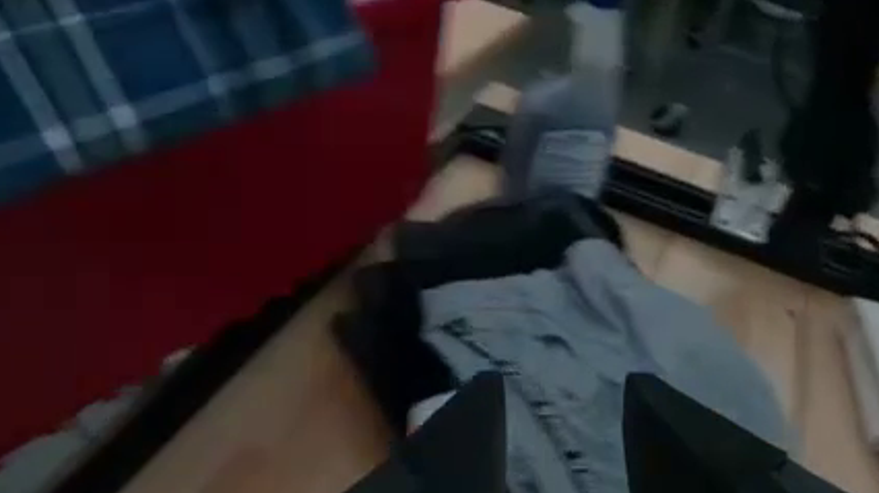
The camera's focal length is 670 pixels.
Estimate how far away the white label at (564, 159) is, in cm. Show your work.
Real size: about 6.3 cm
Edge pixels: (537, 156), (604, 165)
Size in pixels = sqrt((604 - 537)^2 + (165 - 156)^2) = 68 px
Depth = focal length * real size / size in pixels = 670 * 6.3 / 68 = 62.1 cm
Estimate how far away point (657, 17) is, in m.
3.612
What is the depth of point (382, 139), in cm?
47.9
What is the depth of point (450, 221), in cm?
53.6
